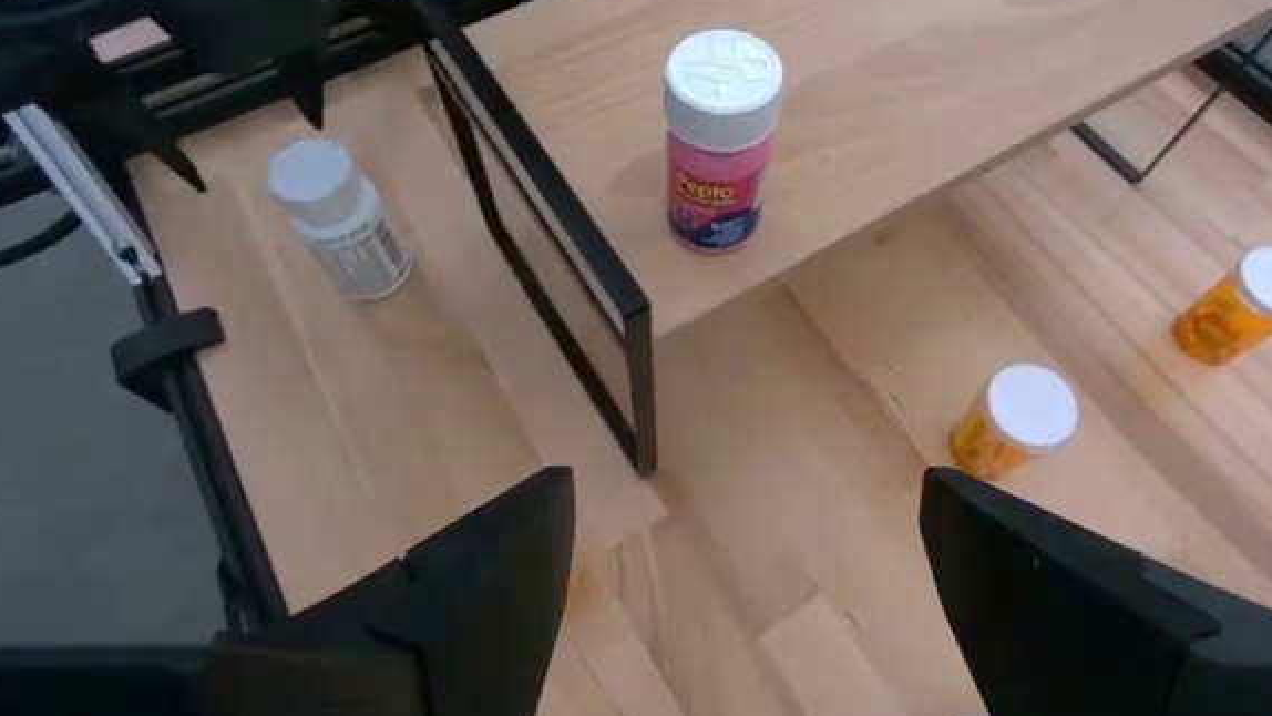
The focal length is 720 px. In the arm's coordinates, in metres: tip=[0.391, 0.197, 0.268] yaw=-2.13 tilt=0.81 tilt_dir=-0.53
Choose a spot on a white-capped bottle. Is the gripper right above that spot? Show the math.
White-capped bottle: at (326, 196)
Spot straight below the gripper: (723, 649)
Offset right in the image ≈ -0.206 m
Offset up in the image ≈ 0.212 m
Image right, in the arm's axes = (cos(yaw), sin(yaw)) = (cos(-2.13), sin(-2.13)) = (-0.531, -0.848)
Image up, in the arm's axes = (-sin(yaw), cos(yaw)) = (0.848, -0.531)
Move = offset right × image right + offset up × image up = -0.206 × (-0.531, -0.848) + 0.212 × (0.848, -0.531) = (0.289, 0.062) m
Target = tip + move = (0.391, 0.197) + (0.289, 0.062) = (0.680, 0.259) m
Distance to move = √(0.289² + 0.062²) = 0.296 m
Lined up (within 0.02 m)? 0.296 ≥ 0.02, so no
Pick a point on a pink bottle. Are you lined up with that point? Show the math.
Pink bottle: at (725, 65)
Spot straight below the gripper: (723, 649)
Offset right in the image ≈ -0.001 m
Offset up in the image ≈ 0.160 m
Image right, in the arm's axes = (cos(yaw), sin(yaw)) = (cos(-2.13), sin(-2.13)) = (-0.531, -0.848)
Image up, in the arm's axes = (-sin(yaw), cos(yaw)) = (0.848, -0.531)
Move = offset right × image right + offset up × image up = -0.001 × (-0.531, -0.848) + 0.160 × (0.848, -0.531) = (0.136, -0.084) m
Target = tip + move = (0.391, 0.197) + (0.136, -0.084) = (0.527, 0.113) m
Distance to move = √(0.136² + (-0.084)²) = 0.160 m
Lined up (within 0.02 m)? 0.160 ≥ 0.02, so no
